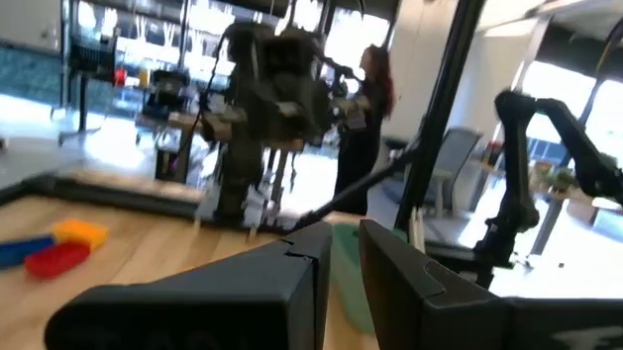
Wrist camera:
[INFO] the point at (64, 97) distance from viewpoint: 3.9 m
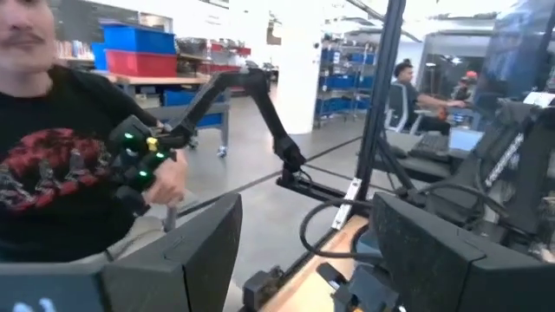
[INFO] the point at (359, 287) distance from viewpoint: 0.3 m
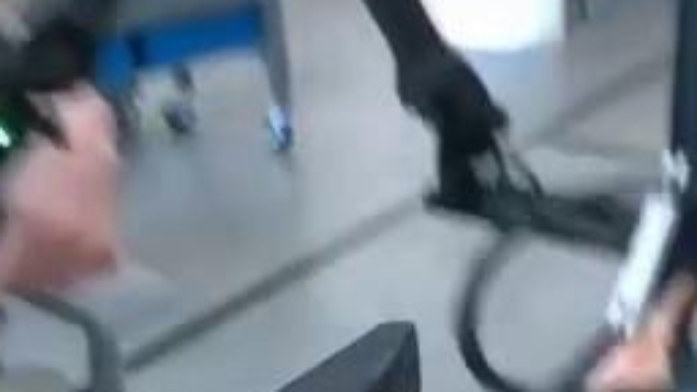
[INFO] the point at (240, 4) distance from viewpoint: 3.4 m
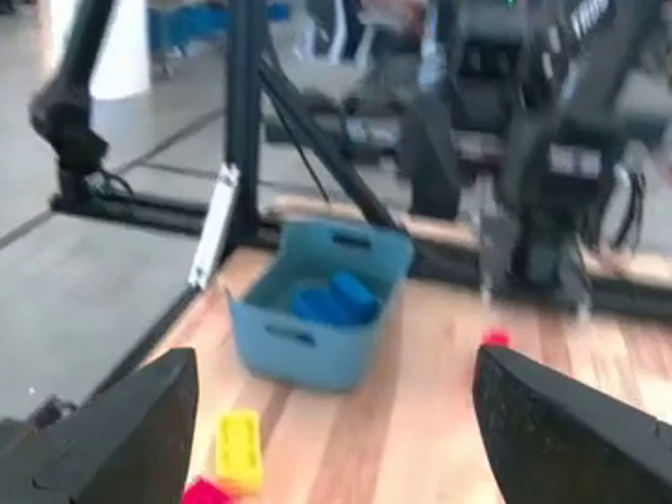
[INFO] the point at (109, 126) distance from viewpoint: 3.9 m
